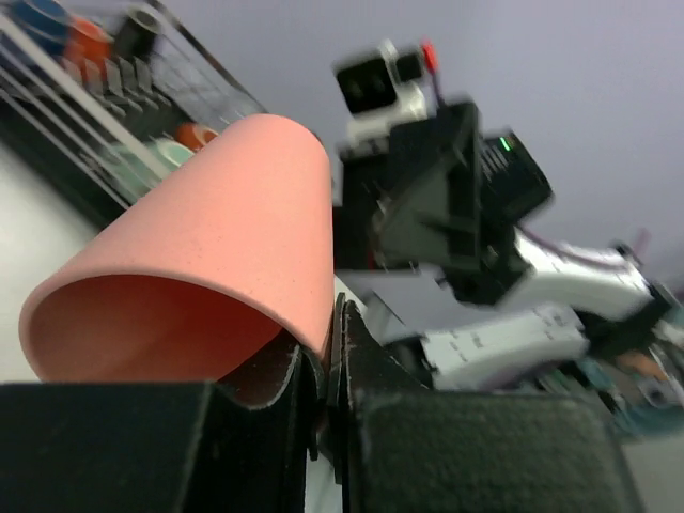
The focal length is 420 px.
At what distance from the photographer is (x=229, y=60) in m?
0.76

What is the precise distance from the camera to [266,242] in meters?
0.11

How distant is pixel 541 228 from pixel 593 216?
8.5 centimetres

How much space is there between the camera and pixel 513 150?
309mm

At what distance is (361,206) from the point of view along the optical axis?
286 mm

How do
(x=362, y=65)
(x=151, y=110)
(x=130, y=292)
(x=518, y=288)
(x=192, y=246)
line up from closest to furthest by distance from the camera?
(x=192, y=246) → (x=130, y=292) → (x=362, y=65) → (x=518, y=288) → (x=151, y=110)

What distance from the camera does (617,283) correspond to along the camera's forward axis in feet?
1.42

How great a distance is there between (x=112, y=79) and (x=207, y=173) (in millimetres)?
562

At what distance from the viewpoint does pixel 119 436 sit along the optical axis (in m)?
0.03

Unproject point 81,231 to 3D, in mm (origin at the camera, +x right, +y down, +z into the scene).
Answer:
(-300, -32, 464)

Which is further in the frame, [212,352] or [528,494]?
[212,352]

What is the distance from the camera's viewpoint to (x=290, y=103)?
764 millimetres

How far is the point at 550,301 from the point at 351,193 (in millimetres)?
260

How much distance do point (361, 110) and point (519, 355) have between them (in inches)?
14.36

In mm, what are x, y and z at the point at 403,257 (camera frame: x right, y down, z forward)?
(25, -1, 191)

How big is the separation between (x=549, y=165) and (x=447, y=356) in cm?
39.6

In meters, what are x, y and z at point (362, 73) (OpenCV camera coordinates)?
(0.010, -0.131, 0.291)

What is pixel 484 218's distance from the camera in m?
0.33

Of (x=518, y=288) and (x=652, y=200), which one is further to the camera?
(x=652, y=200)

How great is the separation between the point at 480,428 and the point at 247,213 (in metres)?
0.10

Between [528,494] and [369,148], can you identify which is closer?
[528,494]

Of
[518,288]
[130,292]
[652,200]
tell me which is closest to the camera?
[130,292]

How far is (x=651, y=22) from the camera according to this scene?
0.59 metres
